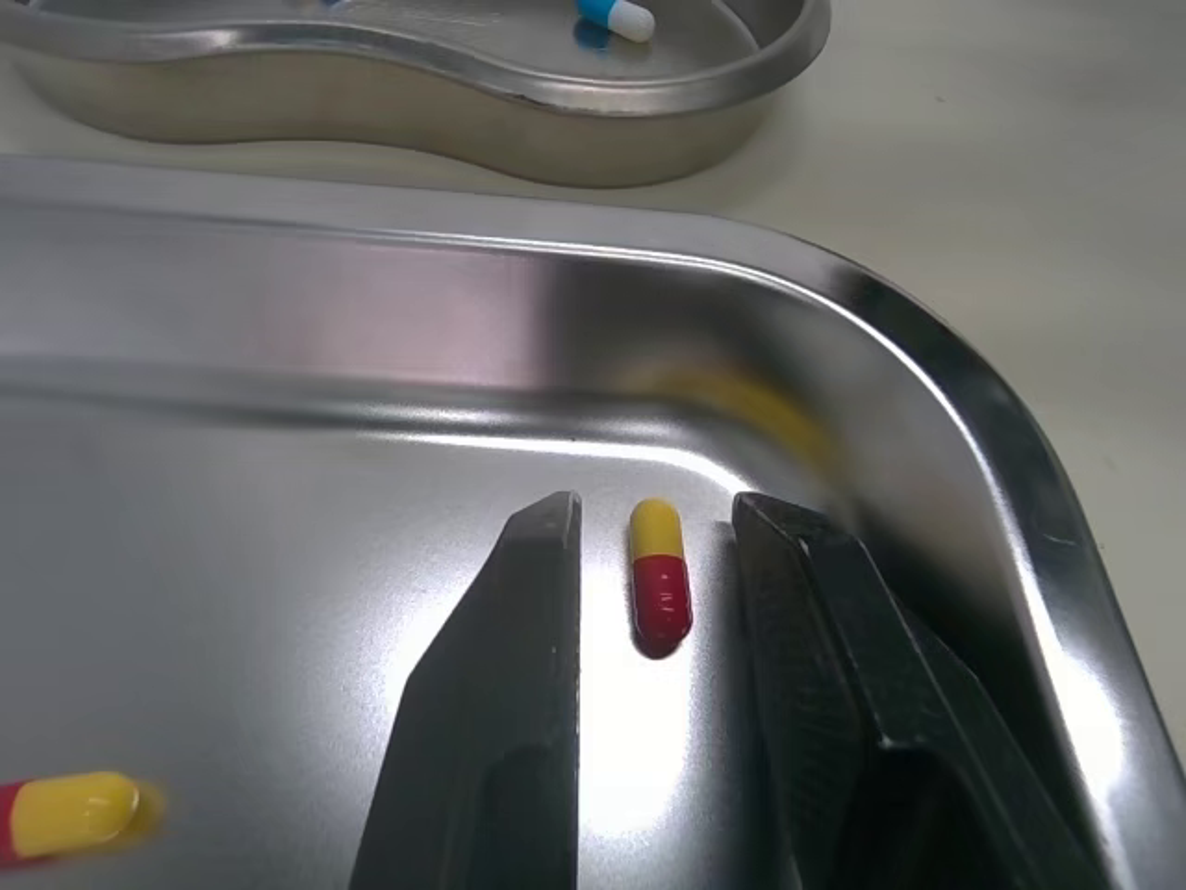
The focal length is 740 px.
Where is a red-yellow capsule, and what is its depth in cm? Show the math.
Position in the image: (656, 538)
Edges: (657, 499), (665, 652)
Size in pixels = sqrt((665 - 657)^2 + (652 - 499)^2) = 153 px
True size ≈ 2.2 cm
Distance from the camera = focal length * true size / size in pixels = 740 * 2.2 / 153 = 10.6 cm
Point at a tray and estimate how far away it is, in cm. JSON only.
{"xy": [521, 91], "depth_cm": 12.6}
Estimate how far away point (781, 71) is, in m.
0.143
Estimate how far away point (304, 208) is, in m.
0.100
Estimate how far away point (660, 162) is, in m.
0.141
